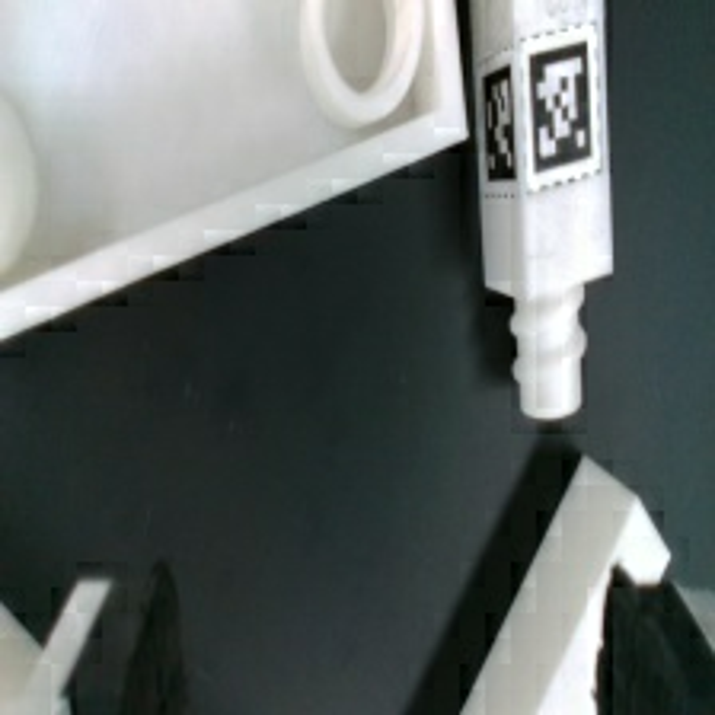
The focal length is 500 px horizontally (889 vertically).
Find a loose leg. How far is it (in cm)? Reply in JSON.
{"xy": [537, 193], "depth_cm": 15.7}
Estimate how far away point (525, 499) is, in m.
0.198
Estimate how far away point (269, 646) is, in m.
0.181
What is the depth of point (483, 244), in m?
0.184
